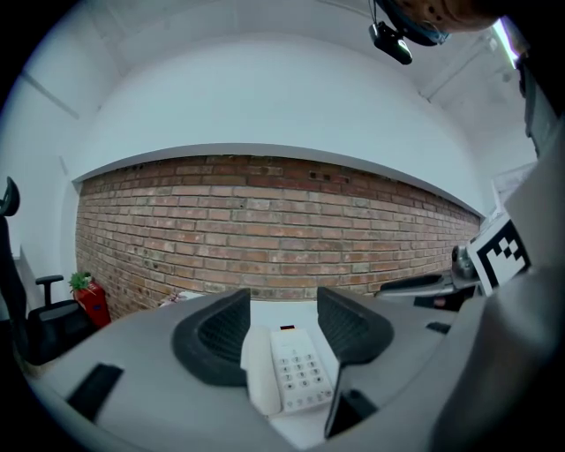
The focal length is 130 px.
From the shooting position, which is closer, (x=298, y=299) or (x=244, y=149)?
(x=244, y=149)

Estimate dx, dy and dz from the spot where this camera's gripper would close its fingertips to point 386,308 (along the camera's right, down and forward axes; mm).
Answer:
(39, -15, -64)

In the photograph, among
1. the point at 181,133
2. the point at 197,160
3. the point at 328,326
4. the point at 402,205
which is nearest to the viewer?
the point at 328,326

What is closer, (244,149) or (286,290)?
(244,149)

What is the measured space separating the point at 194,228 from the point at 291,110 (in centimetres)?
71.8

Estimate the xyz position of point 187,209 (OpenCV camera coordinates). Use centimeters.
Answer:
(-46.8, -7.7, 57.0)

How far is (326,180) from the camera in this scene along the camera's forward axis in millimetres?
638

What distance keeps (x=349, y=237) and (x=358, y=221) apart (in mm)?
103

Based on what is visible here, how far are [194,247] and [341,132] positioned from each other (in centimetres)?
87.2

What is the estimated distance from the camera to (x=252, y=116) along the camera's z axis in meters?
0.49

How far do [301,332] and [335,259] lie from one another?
397mm

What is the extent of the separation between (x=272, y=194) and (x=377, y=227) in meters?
0.59

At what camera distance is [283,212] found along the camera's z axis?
607 mm

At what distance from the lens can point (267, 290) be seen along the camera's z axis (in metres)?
0.57

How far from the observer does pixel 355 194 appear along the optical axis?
0.65 metres

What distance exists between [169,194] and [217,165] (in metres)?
0.31

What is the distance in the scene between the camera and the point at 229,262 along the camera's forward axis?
0.57m

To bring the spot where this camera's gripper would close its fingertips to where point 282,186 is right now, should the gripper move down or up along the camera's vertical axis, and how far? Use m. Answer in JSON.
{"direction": "up", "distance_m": 0.237}

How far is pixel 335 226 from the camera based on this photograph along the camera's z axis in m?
0.62

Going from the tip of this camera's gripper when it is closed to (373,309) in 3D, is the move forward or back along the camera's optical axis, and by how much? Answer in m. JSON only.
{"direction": "back", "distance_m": 0.062}

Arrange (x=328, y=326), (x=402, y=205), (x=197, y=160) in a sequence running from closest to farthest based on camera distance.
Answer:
(x=328, y=326) < (x=197, y=160) < (x=402, y=205)

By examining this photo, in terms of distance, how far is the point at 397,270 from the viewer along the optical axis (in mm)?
636

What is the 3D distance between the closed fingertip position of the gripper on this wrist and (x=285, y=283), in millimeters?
515

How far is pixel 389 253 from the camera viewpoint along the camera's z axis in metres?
0.64

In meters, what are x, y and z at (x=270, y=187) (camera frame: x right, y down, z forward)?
(-0.059, -0.178, 0.612)

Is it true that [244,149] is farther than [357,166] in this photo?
No

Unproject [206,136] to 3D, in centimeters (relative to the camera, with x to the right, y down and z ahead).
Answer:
(-33.0, -38.3, 46.3)
